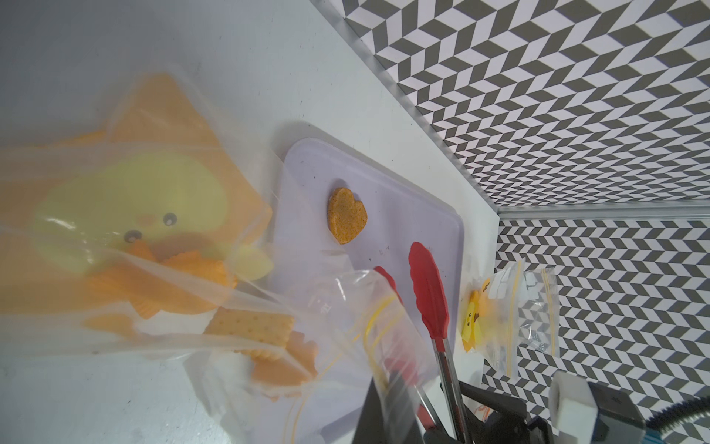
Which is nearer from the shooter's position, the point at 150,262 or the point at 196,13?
the point at 150,262

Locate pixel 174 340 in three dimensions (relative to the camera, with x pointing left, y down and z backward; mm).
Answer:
(131, 68, -167)

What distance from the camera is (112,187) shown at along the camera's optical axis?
5.63 inches

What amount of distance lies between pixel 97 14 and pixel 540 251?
88.4cm

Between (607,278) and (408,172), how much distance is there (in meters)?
0.616

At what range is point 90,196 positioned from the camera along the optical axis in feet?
0.448

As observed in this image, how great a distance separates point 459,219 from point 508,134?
0.171 meters

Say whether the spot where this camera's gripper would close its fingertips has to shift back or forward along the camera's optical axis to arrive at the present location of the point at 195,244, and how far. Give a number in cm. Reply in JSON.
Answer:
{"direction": "forward", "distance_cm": 7.7}

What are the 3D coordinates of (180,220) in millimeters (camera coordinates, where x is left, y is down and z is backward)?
(125, -7, -165)

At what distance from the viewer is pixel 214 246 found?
0.179 meters

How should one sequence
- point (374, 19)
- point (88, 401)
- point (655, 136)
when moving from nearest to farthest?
point (88, 401), point (374, 19), point (655, 136)

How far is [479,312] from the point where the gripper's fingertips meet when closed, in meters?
0.500

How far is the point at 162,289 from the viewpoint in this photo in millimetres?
156

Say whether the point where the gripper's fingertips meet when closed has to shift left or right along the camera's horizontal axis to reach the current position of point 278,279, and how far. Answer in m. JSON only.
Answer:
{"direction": "left", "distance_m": 0.081}

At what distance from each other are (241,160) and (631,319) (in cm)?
86.3

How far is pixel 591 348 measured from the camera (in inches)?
24.98

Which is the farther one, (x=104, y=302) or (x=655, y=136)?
(x=655, y=136)

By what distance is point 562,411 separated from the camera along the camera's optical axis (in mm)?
178

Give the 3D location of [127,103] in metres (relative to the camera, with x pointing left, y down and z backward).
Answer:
(0.144, -0.072, -0.148)

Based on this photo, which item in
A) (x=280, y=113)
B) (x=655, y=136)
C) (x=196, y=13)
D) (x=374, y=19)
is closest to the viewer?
(x=196, y=13)

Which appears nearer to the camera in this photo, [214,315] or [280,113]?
[214,315]

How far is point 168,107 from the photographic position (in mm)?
163

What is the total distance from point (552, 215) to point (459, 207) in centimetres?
36.1

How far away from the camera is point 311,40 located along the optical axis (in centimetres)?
25.3

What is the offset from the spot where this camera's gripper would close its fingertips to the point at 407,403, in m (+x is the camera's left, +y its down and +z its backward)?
(-0.011, -0.002, 0.021)

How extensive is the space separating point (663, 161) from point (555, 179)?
0.155 m

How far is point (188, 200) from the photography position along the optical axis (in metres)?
0.168
